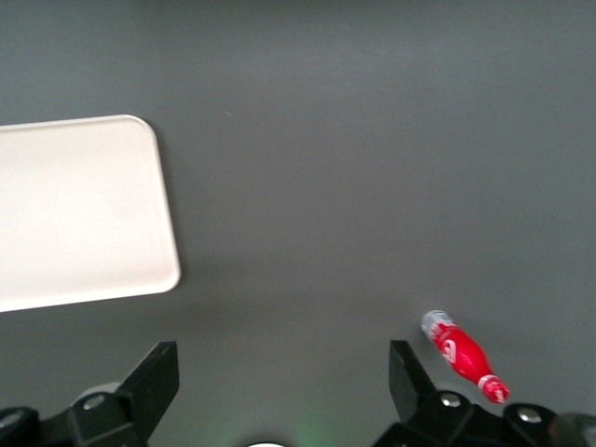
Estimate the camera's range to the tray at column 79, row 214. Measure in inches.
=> 20.9 inches
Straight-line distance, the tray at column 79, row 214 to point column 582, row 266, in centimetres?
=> 84.3 centimetres
